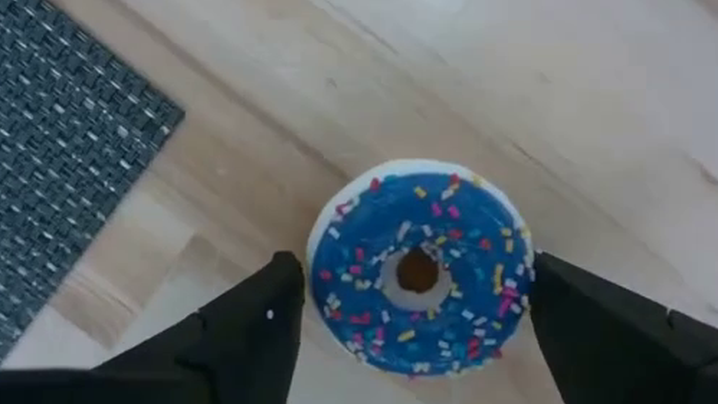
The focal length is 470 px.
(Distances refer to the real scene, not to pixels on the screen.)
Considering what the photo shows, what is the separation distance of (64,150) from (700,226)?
0.513ft

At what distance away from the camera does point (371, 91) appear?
0.356 ft

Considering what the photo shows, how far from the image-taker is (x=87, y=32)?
0.113 metres

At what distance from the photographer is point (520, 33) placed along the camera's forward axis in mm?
102

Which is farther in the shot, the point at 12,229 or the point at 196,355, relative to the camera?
the point at 12,229

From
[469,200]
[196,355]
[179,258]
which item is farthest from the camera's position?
[179,258]

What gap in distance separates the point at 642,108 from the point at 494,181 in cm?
3.6

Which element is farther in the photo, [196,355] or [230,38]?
[230,38]

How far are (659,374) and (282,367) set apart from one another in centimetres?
6.2

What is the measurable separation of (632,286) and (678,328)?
0.154 ft

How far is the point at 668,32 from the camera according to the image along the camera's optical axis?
0.324 ft

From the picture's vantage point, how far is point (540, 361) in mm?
117

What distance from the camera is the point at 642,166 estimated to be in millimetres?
105

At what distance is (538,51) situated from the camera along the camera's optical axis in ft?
0.336

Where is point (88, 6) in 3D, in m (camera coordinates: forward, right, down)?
(0.112, -0.065, -0.047)

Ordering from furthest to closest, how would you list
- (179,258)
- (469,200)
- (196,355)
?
1. (179,258)
2. (469,200)
3. (196,355)

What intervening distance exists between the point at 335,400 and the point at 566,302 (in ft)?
0.223

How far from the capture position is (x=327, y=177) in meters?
0.114

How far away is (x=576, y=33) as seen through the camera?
0.101m

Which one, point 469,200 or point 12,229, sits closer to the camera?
point 469,200

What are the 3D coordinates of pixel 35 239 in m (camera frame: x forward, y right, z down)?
(0.125, -0.086, 0.010)

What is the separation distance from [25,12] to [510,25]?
0.116m

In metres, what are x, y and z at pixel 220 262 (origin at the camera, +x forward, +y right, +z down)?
(0.121, -0.035, 0.015)
